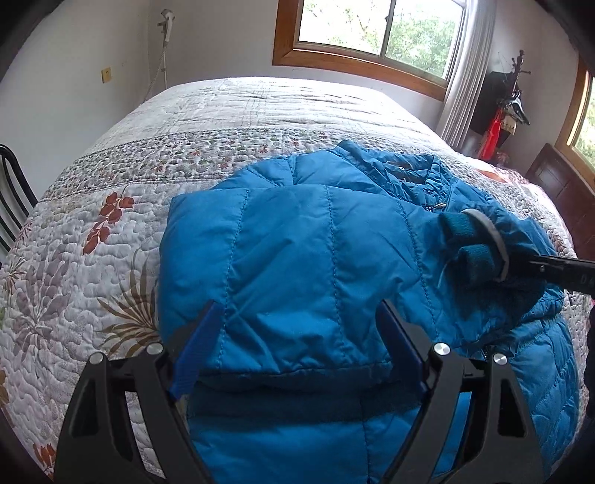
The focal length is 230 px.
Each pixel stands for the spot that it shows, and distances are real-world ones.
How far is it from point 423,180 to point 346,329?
0.887ft

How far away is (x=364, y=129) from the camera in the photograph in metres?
0.424

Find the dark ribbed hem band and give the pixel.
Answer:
(297, 406)

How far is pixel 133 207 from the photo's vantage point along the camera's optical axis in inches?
8.59

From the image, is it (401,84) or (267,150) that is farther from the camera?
(401,84)

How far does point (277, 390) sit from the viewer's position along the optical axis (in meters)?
0.108

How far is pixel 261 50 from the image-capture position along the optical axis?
1.127 m

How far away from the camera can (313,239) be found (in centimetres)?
14.1

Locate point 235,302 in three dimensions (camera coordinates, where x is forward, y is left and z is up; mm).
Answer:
(114, 33, -30)

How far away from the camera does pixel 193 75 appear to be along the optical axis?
114.6 cm

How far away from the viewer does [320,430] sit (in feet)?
0.311

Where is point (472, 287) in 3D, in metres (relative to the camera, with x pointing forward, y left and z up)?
(0.137, -0.134, -0.032)

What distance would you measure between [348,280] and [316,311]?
27 millimetres

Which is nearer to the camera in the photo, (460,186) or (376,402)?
(376,402)

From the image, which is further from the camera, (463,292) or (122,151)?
(122,151)

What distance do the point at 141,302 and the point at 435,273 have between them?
0.757 feet

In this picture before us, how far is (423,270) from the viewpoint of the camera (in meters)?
0.142

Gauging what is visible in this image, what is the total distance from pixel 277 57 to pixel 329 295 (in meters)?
1.724
